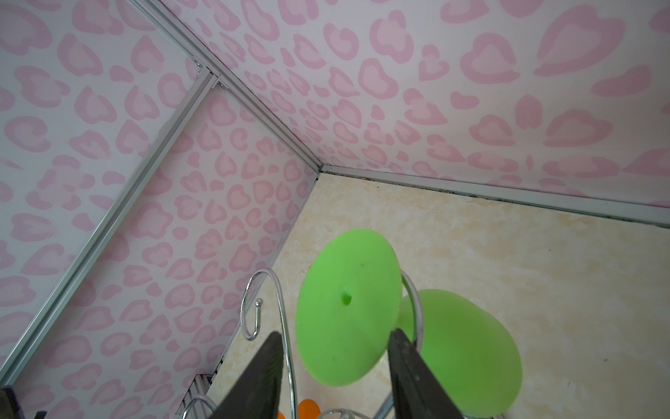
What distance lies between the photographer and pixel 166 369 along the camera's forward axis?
669mm

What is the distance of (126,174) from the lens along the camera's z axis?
52.7 cm

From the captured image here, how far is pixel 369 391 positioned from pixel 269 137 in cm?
65.1

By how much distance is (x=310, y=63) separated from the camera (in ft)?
1.396

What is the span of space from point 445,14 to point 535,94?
137mm

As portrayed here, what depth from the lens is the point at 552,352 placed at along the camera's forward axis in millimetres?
302

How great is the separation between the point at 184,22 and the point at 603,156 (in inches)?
30.23

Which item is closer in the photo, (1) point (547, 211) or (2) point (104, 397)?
(1) point (547, 211)

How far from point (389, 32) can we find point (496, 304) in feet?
1.301

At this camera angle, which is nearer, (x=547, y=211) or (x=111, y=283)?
(x=547, y=211)

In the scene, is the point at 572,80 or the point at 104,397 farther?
the point at 104,397

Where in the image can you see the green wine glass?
[343, 309]

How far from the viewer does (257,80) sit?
56.6 centimetres

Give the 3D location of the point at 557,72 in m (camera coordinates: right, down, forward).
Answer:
(0.235, -0.136, 0.246)

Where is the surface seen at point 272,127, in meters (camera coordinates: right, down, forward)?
(-0.178, -0.231, 0.694)

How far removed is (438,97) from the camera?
1.144 feet

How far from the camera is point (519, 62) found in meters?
0.256

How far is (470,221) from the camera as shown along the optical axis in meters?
0.432
